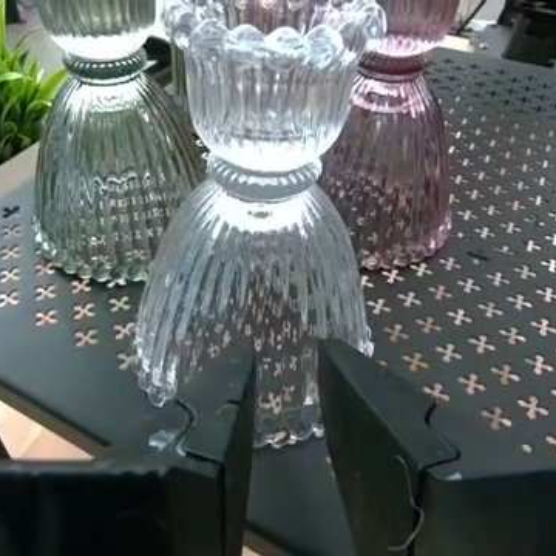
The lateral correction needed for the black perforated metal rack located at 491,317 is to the right.
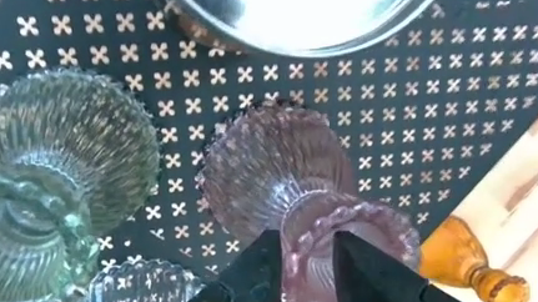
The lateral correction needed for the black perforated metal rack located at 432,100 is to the right.
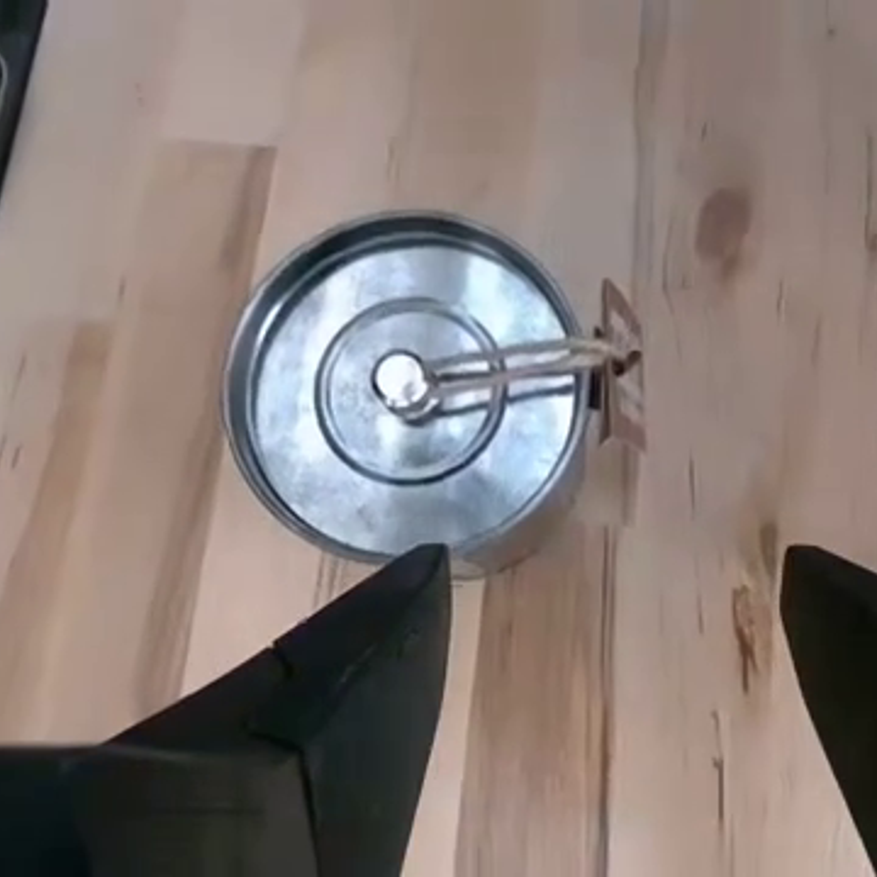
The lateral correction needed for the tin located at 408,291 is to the left.
